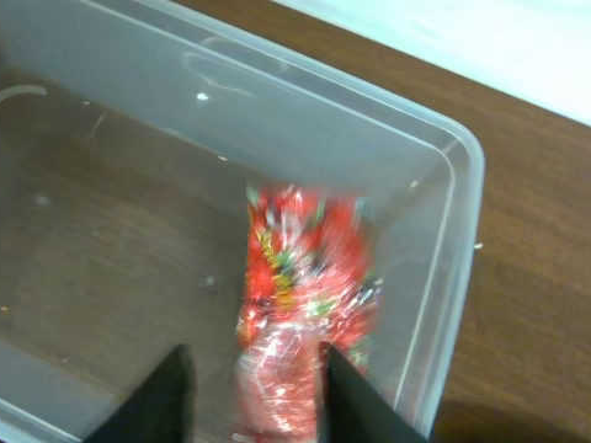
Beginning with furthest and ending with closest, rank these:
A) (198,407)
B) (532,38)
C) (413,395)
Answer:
(532,38) > (198,407) > (413,395)

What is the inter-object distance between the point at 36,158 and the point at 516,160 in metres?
0.351

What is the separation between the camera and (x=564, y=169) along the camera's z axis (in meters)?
0.326

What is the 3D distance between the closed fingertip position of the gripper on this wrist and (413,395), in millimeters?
75

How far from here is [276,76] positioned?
8.11 inches

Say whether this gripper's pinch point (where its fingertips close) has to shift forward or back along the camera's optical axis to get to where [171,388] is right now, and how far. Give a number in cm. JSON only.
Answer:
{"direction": "back", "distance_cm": 2.5}

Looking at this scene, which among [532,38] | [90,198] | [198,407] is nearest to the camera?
[198,407]

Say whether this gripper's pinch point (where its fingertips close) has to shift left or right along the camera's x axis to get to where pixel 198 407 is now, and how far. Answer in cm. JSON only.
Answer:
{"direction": "left", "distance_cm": 4.3}

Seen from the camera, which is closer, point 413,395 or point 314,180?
point 413,395

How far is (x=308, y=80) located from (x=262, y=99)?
0.032m

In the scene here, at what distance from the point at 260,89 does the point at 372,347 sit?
15.8 centimetres

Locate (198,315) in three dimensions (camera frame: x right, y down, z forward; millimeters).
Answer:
(-58, 56, 234)

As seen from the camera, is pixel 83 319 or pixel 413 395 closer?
pixel 413 395

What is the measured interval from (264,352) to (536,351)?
175 mm

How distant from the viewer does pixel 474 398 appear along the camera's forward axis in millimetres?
246

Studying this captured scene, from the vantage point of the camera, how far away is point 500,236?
11.51 inches

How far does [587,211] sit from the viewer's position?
0.314 metres

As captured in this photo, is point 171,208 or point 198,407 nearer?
point 198,407

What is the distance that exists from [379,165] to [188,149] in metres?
0.132

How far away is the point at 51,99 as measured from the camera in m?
0.273

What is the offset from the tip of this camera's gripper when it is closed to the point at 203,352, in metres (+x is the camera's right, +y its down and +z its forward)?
(-0.043, 0.042, 0.132)

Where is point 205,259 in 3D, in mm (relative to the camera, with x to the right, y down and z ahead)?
(-57, 24, 248)

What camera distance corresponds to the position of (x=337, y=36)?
34.1 cm

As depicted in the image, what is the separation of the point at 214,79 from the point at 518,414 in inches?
10.37

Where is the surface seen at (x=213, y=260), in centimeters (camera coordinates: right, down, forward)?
(-5.2, 2.4, 24.9)

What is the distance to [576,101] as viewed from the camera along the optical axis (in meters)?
0.336

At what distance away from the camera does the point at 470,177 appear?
17.9 centimetres
